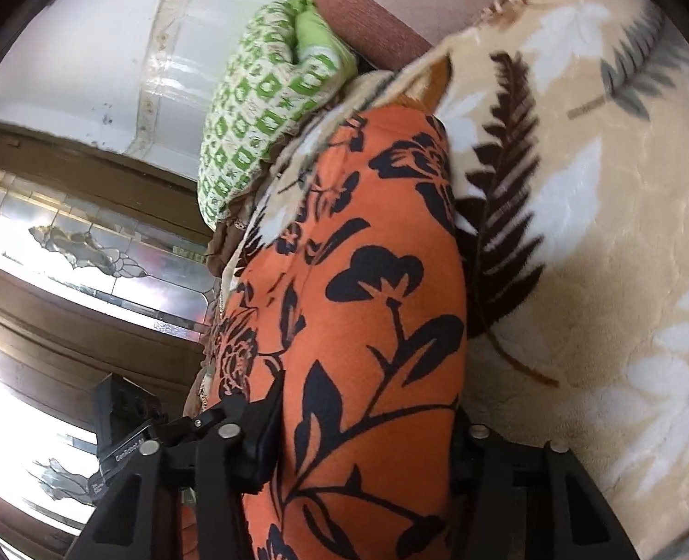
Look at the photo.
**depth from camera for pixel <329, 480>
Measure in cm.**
Roughly 6.4 cm.

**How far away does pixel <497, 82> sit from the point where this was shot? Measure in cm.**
Close to 14.9 cm.

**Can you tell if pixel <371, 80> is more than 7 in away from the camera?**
yes

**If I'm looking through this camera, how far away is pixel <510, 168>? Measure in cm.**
Close to 12.8 cm.

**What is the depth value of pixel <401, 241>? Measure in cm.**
Roughly 9.8 cm.

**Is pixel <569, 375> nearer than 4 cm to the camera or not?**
no

